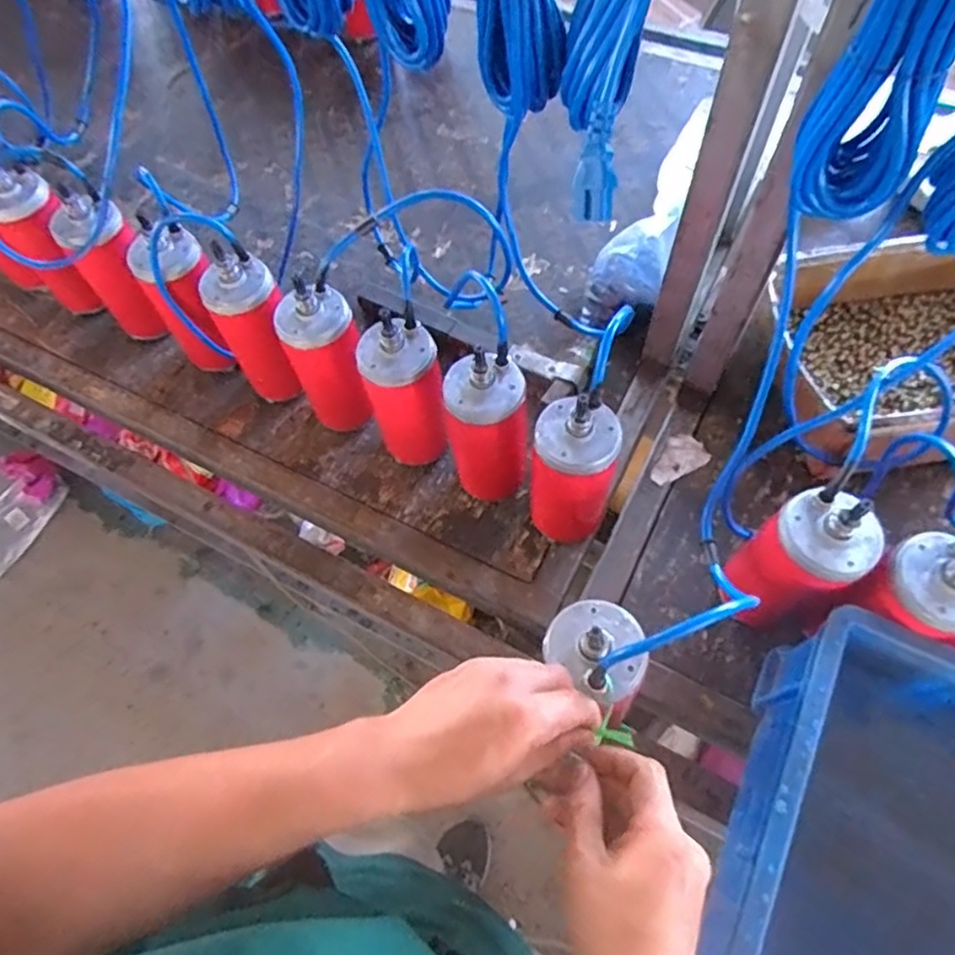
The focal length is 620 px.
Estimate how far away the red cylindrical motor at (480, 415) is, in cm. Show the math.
Endpoints: (480, 348), (487, 501)
Actual size: about 15.4 cm
Apparent size = sqrt((487 - 480)^2 + (501 - 348)^2) = 153 px
Distance = focal length * actual size / apparent size = 620 * 15.4 / 153 = 62.4 cm
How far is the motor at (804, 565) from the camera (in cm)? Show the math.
Endpoints: (730, 582), (876, 516)
Actual size: about 14.0 cm
Apparent size = sqrt((876 - 730)^2 + (582 - 516)^2) = 160 px
Distance = focal length * actual size / apparent size = 620 * 14.0 / 160 = 54.2 cm
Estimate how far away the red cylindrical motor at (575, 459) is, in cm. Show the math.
Endpoints: (586, 392), (561, 543)
Actual size: about 14.7 cm
Apparent size = sqrt((586 - 561)^2 + (543 - 392)^2) = 153 px
Distance = focal length * actual size / apparent size = 620 * 14.7 / 153 = 59.6 cm
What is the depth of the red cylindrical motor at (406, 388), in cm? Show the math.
Endpoints: (387, 310), (412, 466)
Actual size: about 16.4 cm
Apparent size = sqrt((412 - 387)^2 + (466 - 310)^2) = 158 px
Distance = focal length * actual size / apparent size = 620 * 16.4 / 158 = 64.4 cm
